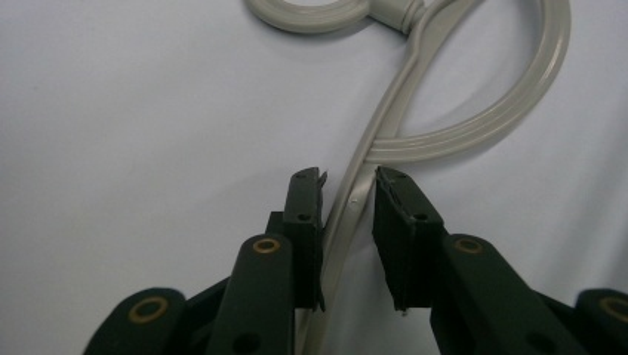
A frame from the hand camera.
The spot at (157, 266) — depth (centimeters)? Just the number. 11
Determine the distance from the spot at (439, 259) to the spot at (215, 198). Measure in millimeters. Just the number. 77
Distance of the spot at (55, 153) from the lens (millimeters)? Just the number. 119
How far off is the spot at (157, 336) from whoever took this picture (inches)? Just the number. 2
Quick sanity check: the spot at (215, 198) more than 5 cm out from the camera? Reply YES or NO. YES
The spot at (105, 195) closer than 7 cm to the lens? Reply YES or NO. NO
